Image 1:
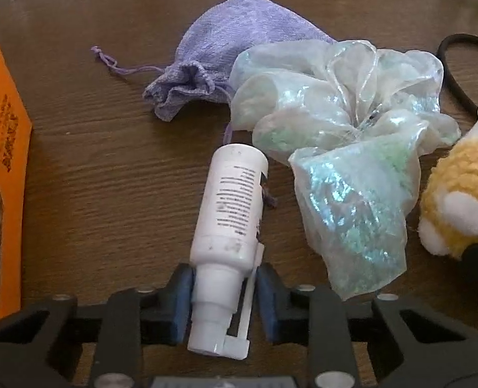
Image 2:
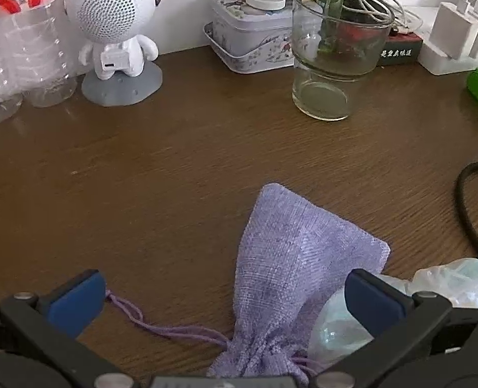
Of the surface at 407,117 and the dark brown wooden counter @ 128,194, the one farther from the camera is the surface at 407,117.
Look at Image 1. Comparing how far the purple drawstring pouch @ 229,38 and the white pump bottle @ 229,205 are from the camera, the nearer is the white pump bottle.
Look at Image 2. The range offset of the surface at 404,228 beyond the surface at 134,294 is 4.4 centimetres.
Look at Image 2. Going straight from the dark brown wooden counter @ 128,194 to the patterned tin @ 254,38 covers 19.6 centimetres.
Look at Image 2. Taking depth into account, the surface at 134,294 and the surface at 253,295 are 8.1 centimetres apart.
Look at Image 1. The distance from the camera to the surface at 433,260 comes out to 17.8 centimetres.
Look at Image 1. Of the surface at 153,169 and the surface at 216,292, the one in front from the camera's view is the surface at 216,292.
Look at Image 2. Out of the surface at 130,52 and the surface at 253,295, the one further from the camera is the surface at 130,52.
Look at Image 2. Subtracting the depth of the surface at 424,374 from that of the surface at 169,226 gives 20.2 centimetres.
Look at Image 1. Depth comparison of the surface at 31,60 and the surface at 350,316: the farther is the surface at 31,60.
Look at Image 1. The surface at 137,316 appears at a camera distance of 8.2 centimetres.
